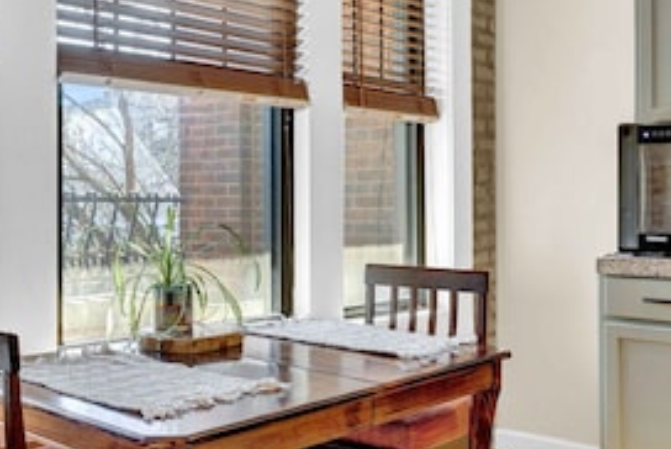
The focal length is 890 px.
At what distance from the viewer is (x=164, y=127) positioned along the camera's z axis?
289cm

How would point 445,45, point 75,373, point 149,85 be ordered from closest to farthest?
point 75,373 → point 149,85 → point 445,45

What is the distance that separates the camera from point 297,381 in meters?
2.10

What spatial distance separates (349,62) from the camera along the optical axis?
140 inches

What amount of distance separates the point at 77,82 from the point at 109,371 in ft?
3.00

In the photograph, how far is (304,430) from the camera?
1.91m

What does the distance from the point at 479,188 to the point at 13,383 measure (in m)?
2.96

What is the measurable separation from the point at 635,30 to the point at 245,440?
8.30ft

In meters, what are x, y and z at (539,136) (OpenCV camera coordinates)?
(0.93, -0.41, 4.15)

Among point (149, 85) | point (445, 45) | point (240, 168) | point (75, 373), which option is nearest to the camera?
point (75, 373)

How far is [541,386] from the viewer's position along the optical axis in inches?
164

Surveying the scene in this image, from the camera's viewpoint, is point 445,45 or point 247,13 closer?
point 247,13

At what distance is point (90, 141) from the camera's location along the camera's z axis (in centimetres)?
266

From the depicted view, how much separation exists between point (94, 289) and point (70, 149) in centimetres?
43

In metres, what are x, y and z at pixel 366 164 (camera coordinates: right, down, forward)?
(0.13, -0.26, 3.77)

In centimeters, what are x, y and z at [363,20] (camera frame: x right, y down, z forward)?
(11, -83, 363)

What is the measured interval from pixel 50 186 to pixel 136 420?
0.91m

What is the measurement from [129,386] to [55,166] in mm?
751

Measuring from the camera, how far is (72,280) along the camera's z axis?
2.61 metres

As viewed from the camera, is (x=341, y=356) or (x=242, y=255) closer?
(x=341, y=356)

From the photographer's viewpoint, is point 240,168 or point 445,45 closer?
point 240,168

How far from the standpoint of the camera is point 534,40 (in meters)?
4.15

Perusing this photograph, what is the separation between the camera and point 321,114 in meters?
3.32
